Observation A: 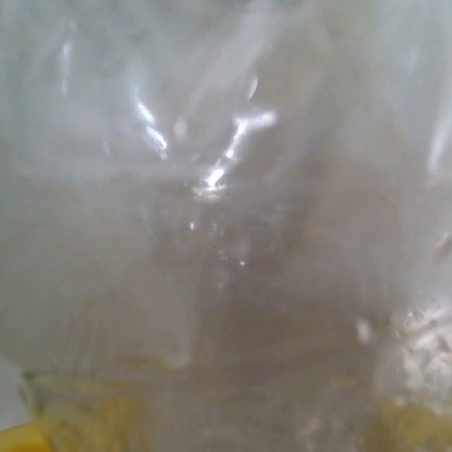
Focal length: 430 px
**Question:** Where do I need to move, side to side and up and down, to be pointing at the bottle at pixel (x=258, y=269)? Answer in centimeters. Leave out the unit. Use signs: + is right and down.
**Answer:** (0.1, -3.0)

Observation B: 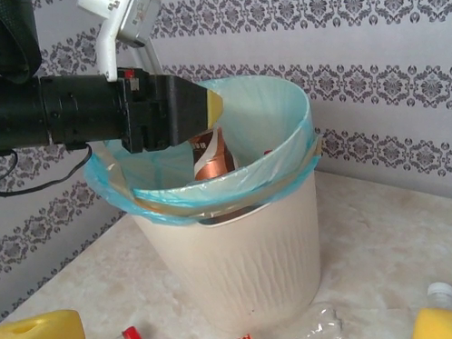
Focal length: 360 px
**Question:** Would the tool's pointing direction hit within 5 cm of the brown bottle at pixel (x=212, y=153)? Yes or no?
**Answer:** no

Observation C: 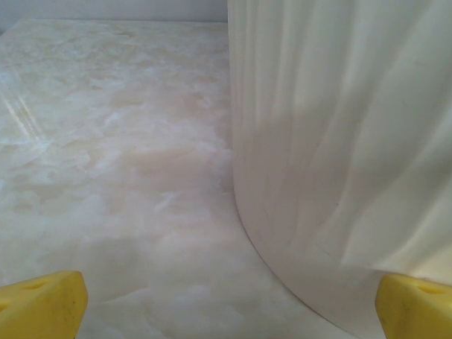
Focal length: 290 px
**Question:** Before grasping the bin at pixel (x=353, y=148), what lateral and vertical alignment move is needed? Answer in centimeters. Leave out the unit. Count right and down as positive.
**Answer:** (3.1, -4.7)

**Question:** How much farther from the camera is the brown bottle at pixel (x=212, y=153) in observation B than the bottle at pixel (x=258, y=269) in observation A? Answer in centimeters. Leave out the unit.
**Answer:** 28.7

